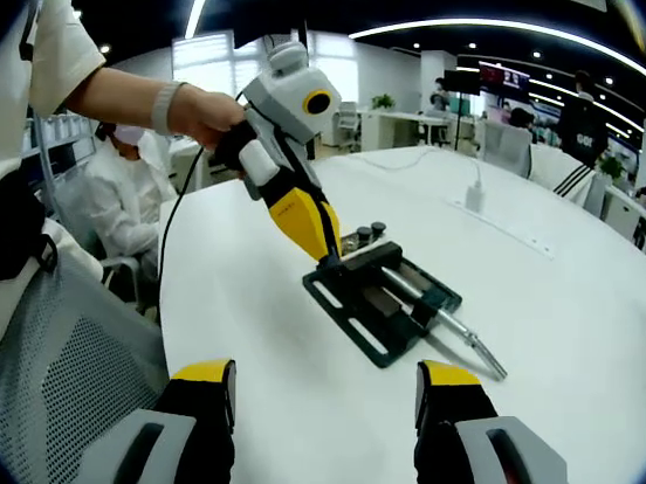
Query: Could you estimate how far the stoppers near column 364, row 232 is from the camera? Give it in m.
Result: Roughly 0.279 m.
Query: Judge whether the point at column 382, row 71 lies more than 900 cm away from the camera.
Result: No.
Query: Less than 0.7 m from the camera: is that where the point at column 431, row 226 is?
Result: Yes.
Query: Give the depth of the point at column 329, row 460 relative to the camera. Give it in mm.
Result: Roughly 132 mm.
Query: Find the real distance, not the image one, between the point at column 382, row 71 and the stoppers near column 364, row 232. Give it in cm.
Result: Roughly 585.9 cm.
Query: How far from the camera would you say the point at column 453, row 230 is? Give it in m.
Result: Roughly 0.406 m.
